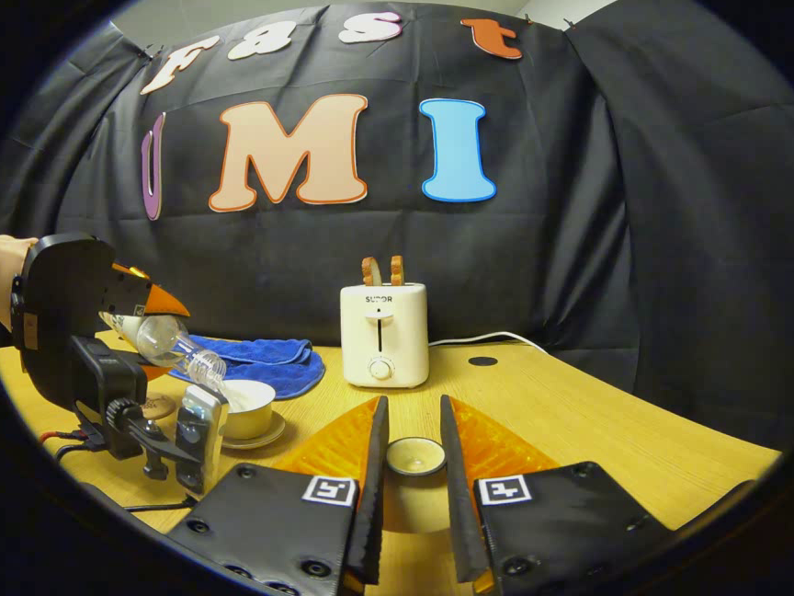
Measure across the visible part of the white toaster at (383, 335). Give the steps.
Physical span ≈ 12.9 cm
Edge pixels: (341, 337), (427, 334)
Span in the image = √((427 - 341)² + (337 - 334)²) = 86 px
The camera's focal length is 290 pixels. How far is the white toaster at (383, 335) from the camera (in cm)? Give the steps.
Depth = focal length × physical span / span in the image = 290 × 12.9 / 86 = 43.5 cm
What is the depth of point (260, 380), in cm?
39.2
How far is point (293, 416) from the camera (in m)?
0.302
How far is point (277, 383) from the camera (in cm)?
37.8
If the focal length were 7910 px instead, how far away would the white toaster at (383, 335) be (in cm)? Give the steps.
Depth = focal length × physical span / span in the image = 7910 × 12.9 / 86 = 1186.5 cm
